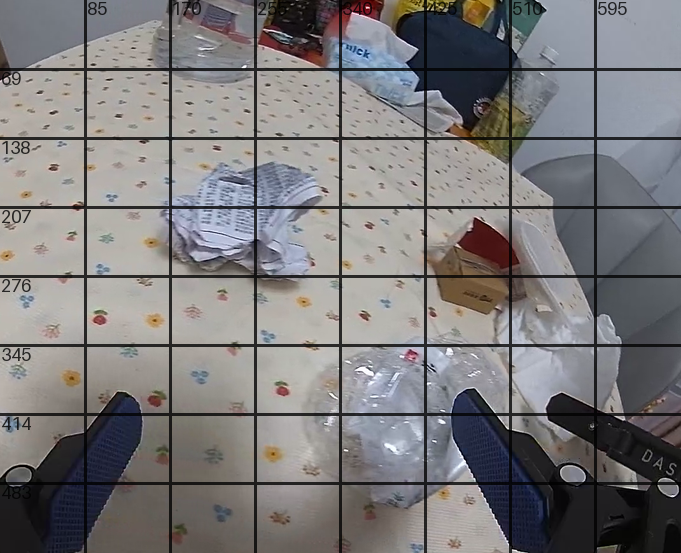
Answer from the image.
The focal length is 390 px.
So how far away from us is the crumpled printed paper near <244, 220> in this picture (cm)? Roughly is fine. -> 18 centimeters
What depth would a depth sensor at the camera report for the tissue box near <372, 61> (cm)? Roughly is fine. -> 52 centimeters
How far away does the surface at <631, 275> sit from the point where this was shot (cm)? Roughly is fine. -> 57 centimeters
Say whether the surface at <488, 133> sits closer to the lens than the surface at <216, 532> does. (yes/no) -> No
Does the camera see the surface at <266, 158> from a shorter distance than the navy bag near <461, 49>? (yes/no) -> Yes
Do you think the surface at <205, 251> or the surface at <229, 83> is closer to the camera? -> The surface at <205, 251>
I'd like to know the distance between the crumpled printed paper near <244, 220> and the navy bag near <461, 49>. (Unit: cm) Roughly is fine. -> 61 centimeters
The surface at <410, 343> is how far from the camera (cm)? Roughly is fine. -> 19 centimeters
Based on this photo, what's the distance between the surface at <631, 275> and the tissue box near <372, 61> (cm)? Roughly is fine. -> 58 centimeters
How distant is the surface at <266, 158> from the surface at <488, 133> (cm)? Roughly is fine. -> 48 centimeters
